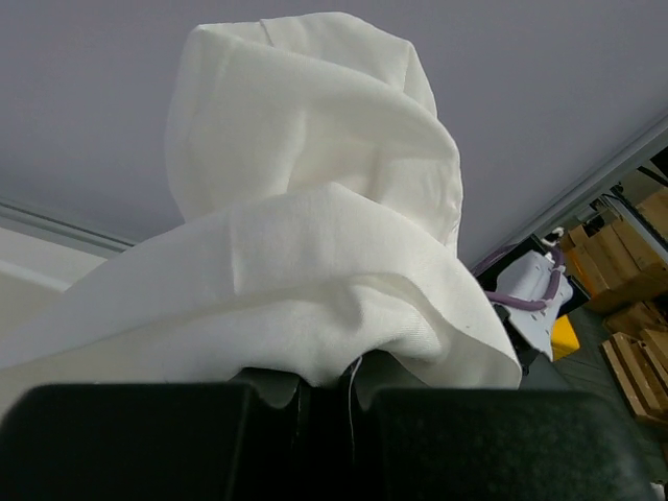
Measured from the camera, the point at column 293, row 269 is 8 centimeters away.
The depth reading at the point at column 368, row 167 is 11 centimeters.
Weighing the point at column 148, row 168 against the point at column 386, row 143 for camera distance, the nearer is the point at column 386, row 143.
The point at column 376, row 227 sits 9 centimeters from the camera.
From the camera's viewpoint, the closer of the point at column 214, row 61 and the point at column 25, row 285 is the point at column 214, row 61.
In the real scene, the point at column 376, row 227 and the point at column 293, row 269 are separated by 2 centimeters, point to point.
